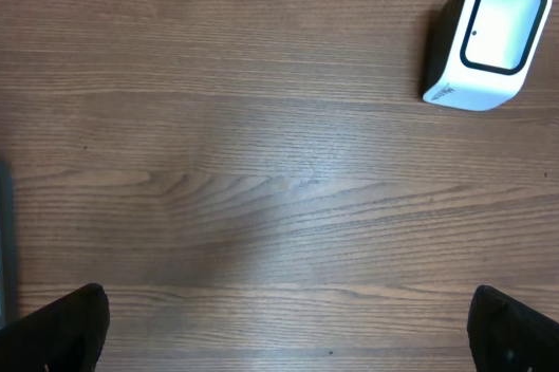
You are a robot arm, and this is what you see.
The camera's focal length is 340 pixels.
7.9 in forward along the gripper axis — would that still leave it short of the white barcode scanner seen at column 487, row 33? yes
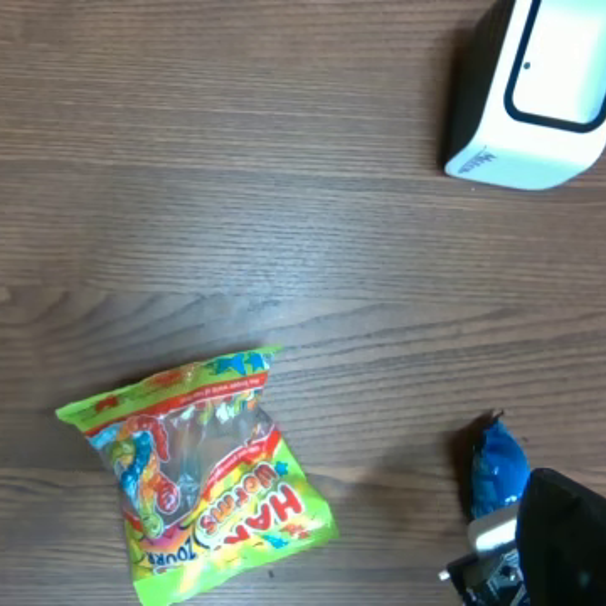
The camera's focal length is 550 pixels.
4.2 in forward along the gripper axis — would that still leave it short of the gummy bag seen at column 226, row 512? yes
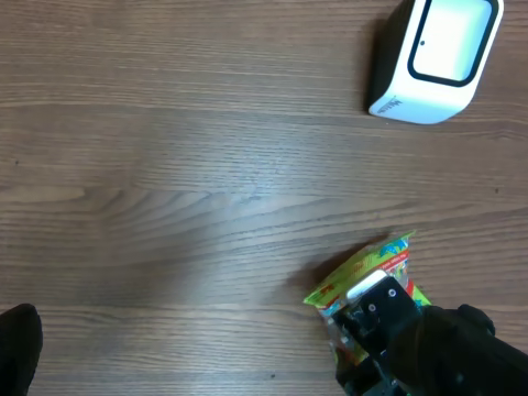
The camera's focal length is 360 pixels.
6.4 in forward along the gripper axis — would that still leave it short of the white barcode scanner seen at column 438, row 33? yes
